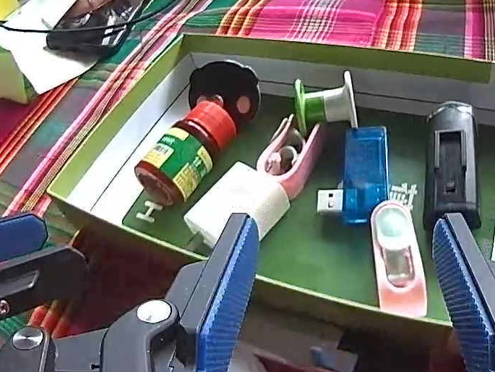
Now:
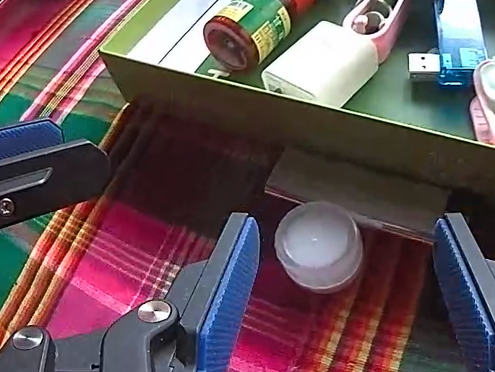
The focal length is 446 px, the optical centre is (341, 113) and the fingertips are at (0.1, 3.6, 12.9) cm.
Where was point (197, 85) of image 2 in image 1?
[124, 234]
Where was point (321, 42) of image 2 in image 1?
[235, 186]
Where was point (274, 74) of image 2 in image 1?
[193, 221]
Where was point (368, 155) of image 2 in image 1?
[271, 299]
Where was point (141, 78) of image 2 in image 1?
[82, 219]
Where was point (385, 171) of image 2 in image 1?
[286, 312]
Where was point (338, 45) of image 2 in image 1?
[251, 188]
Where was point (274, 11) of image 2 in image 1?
[193, 153]
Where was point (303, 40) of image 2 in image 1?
[220, 184]
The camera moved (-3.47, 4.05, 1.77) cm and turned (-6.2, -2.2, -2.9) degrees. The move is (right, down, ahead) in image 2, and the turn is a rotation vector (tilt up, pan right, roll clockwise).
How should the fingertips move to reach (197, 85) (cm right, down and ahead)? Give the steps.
In image 1: (124, 234)
Lens distortion: too large to triangulate
Depth ≈ 16.8 cm
Right of the camera ≈ -5.6 cm
Down from the camera ≈ -1.1 cm
From the fingertips = (right, down, depth) − fingertips = (-5.6, -1.1, 16.8) − (0.1, 3.6, 12.9) = (-5.7, -4.7, 3.9) cm
Between the fingers? no
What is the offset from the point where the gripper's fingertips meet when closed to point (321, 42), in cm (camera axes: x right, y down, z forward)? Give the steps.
In image 1: (235, 186)
Lens distortion: small
Without the rotation = (235, 186) rotated by (6.2, 2.2, 2.9) degrees = (252, 132)
Disparity in y = 132 − 42 = 90 px
Pixels from centre = 132 − 113 = 19 px
Depth = (focal length × move down − pixels from centre × move ahead) / disparity = (446 × 4.05 − 19 × 1.77) / 90 = (1806.3 − 33.63) / 90 = 1772.67 / 90 = 19.7 cm
Right of the camera = (x − centre x) × depth / focal length = (321 − 341) × 19.7 / 446 = -0.9 cm
Down from the camera = (y − centre y) × depth / focal length = (42 − 113) × 19.7 / 446 = -3.1 cm
From the fingertips = (right, down, depth) − fingertips = (-0.9, -3.1, 19.7) − (0.1, 3.6, 12.9) = (-1.0, -6.7, 6.8) cm
Between the fingers? no
